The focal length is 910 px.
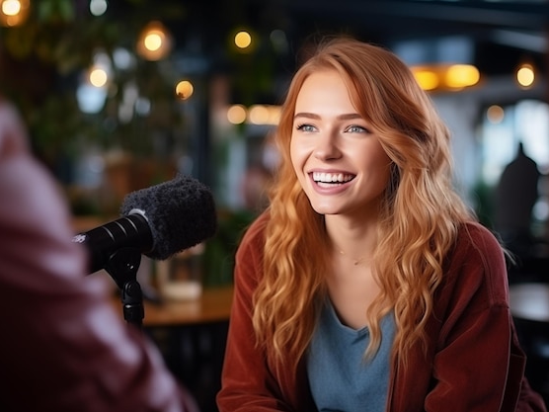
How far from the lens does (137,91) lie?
264 inches

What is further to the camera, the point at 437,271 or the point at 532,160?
the point at 532,160

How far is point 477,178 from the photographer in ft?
49.8

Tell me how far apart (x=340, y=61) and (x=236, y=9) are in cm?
522

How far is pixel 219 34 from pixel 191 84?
21.2ft

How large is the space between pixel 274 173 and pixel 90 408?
1.52 m

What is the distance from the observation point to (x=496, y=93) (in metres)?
15.2

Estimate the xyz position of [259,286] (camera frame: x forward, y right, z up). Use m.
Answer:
(2.03, -0.03, -0.18)

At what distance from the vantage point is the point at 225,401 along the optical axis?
194 centimetres

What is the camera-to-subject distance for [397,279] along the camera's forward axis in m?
1.90

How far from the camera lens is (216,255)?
4196 millimetres

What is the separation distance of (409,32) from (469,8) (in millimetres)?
5042

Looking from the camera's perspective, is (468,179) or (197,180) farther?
(468,179)

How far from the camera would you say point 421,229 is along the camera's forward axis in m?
1.92

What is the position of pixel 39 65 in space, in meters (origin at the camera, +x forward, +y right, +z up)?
(8.78, -2.27, 1.35)

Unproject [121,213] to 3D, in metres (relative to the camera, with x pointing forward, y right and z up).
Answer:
(1.41, -0.24, -0.01)

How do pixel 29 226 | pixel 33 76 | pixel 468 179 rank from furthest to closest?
pixel 468 179, pixel 33 76, pixel 29 226

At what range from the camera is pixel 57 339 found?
2.48 feet

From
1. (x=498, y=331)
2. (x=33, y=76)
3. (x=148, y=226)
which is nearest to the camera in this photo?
(x=148, y=226)

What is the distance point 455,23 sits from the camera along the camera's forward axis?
10677 mm

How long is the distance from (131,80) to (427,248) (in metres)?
5.04

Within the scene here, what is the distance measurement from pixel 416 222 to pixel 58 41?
15.6ft

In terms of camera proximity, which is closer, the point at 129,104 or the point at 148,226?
the point at 148,226
